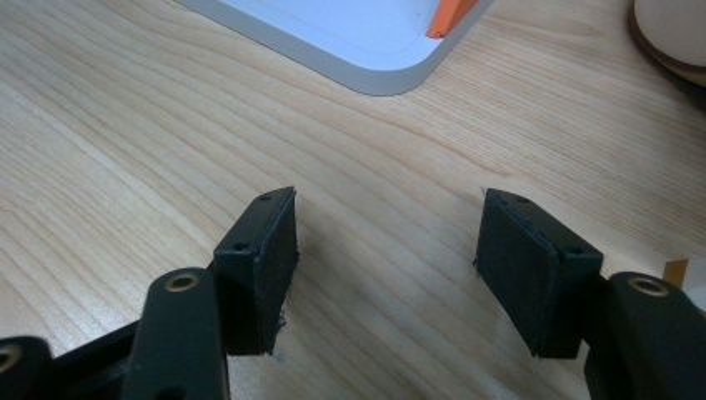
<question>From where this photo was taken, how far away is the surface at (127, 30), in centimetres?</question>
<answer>Looks like 16.2 cm.</answer>
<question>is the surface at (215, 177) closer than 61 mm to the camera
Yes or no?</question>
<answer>No</answer>
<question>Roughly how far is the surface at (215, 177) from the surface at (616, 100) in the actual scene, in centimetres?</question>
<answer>The distance is about 15.6 cm.</answer>
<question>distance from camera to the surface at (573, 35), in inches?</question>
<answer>6.4 in.</answer>
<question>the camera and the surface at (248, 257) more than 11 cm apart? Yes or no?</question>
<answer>No</answer>
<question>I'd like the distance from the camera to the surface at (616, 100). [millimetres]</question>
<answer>The camera is 142 mm from the surface at (616, 100).</answer>
